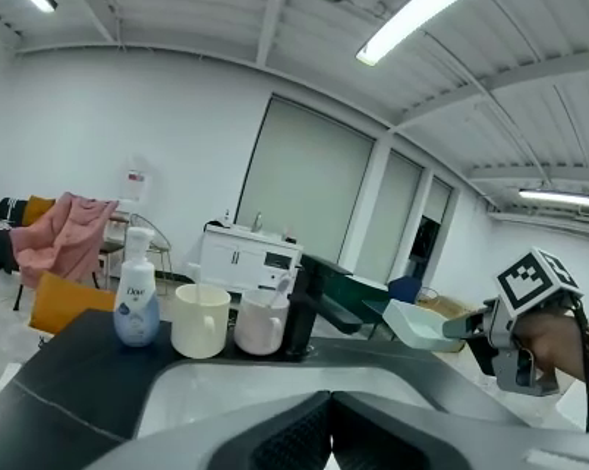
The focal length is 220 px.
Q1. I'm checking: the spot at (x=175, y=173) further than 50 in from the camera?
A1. Yes.

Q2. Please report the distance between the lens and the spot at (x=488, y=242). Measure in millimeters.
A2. Approx. 3760 mm.

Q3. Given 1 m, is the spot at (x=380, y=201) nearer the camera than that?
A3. No.

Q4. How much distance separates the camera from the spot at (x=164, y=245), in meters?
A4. Approx. 2.555 m.

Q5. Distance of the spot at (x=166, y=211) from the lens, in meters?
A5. Approx. 2.547 m.

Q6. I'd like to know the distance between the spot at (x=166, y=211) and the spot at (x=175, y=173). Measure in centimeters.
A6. Approx. 45.1 cm.

